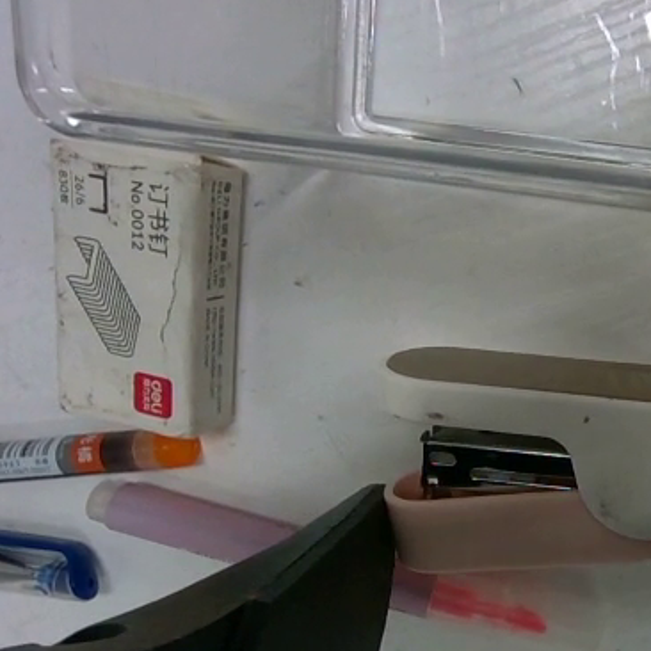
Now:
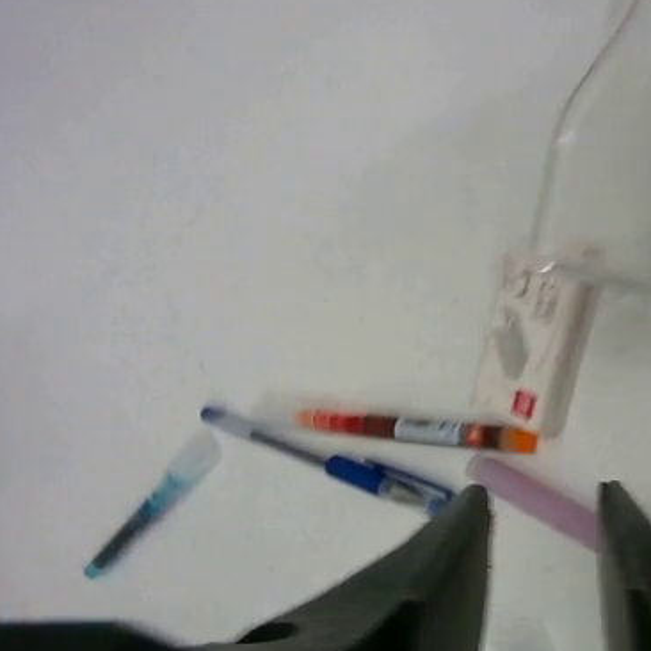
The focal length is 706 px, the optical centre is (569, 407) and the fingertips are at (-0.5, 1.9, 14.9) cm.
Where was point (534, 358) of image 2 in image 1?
[150, 317]
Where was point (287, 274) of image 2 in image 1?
out of view
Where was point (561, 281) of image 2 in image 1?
[166, 182]
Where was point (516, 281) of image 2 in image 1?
[86, 186]
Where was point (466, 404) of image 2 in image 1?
[57, 408]
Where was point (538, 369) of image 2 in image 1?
[162, 334]
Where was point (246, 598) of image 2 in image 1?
out of view
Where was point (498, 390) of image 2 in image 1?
[104, 378]
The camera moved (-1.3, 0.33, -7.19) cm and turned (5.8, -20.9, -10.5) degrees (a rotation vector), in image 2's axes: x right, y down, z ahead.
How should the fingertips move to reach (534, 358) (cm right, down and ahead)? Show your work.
Match in image 1: (150, 317)
Lens distortion: small
Corrected for the turn = (150, 317) rotated by (-5.8, 20.9, 10.5) degrees = (462, 353)
Disparity in x = 462 - 534 = -72 px
Pixels from centre = 462 - 569 = -107 px
Depth = (focal length * move right - pixels from centre * move ahead) / disparity = (706 * (-1.3) - (-107) * (-7.19)) / (-72) = (-917.8 - 769.33) / (-72) = -1687.13 / (-72) = 23.4 cm
Right of the camera = (x - centre x) * depth / focal length = (534 - 569) * 23.4 / 706 = -1.2 cm
Down from the camera = (y - centre y) * depth / focal length = (358 - 407) * 23.4 / 706 = -1.6 cm
From the fingertips = (right, down, depth) - fingertips = (-1.2, -1.6, 23.4) - (-0.5, 1.9, 14.9) = (-0.7, -3.5, 8.5) cm
Between the fingers? no
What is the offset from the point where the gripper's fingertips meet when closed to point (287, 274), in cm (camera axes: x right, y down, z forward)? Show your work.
Match in image 1: out of view, so can't triangulate
Depth by eye ≈ 30.0 cm
Right of the camera = (x - centre x) * depth / focal length = (287 - 569) * 30.0 / 706 = -12.0 cm
Down from the camera = (y - centre y) * depth / focal length = (274 - 407) * 30.0 / 706 = -5.7 cm
From the fingertips = (right, down, depth) - fingertips = (-12.0, -5.7, 30.0) - (-0.5, 1.9, 14.9) = (-11.5, -7.6, 15.1) cm
Between the fingers? no
